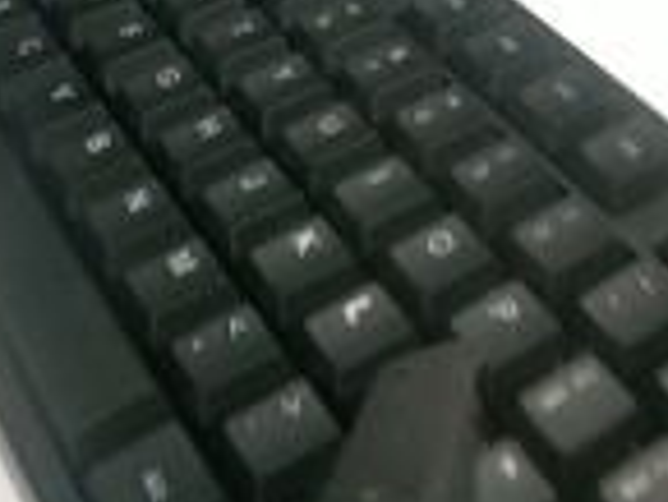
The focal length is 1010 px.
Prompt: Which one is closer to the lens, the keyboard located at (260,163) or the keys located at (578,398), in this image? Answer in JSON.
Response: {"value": "keys"}

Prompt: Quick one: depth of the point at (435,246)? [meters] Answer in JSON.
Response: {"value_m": 0.17}

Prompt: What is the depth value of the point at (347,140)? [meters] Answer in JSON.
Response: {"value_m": 0.19}

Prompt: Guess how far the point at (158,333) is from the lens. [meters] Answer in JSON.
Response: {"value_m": 0.17}

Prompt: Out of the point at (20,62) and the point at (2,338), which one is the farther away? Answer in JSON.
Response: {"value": "point at (20,62)"}

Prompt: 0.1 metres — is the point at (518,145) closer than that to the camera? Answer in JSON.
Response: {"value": false}

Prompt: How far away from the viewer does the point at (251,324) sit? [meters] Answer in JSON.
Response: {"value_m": 0.17}

